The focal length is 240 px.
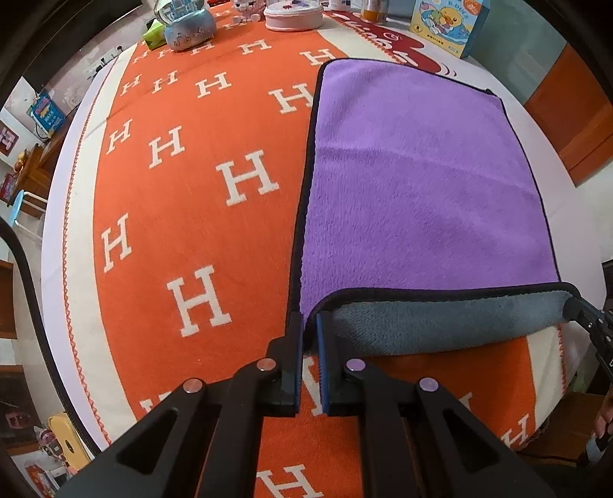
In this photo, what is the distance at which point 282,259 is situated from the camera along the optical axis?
172mm

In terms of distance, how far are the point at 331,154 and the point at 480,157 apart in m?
0.168

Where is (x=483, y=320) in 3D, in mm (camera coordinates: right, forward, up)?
(125, 126, -42)

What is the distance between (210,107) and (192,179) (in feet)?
0.348

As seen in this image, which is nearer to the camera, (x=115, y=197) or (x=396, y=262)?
(x=396, y=262)

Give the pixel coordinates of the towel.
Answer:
(422,184)

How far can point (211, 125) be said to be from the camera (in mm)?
207

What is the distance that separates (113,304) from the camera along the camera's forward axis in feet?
0.551

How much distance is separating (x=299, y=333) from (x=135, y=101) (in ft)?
1.376

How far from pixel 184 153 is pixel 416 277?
24.1cm

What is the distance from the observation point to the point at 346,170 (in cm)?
18.1

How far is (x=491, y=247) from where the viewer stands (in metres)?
0.161

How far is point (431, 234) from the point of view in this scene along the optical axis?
16.6cm

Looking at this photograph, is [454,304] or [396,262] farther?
[396,262]

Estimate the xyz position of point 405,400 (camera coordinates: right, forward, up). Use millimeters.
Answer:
(32, 61, -45)

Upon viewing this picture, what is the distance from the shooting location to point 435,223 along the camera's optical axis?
168 millimetres

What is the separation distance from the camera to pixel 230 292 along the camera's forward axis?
16.8 centimetres

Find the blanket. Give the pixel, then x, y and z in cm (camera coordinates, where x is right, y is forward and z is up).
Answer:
(172, 192), at (-12.5, 19.0, 6.4)

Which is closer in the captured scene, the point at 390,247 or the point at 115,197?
the point at 390,247
